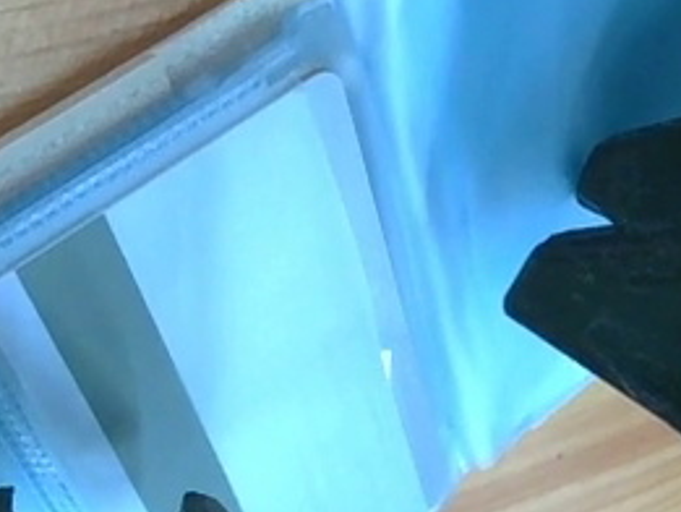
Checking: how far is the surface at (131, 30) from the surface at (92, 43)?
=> 0.5 cm
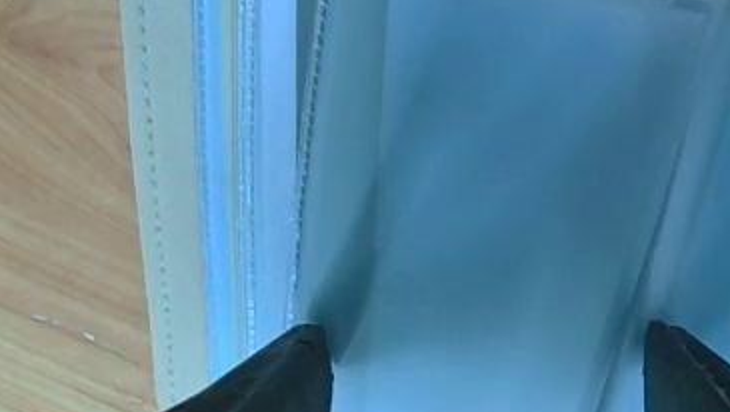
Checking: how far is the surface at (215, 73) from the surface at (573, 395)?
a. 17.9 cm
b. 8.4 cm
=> b
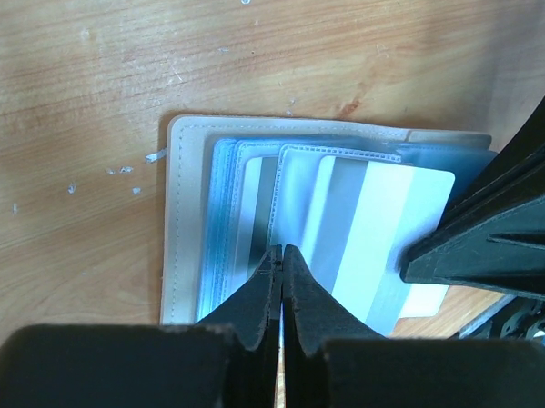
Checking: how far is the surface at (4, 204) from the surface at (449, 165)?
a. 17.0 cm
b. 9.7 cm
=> a
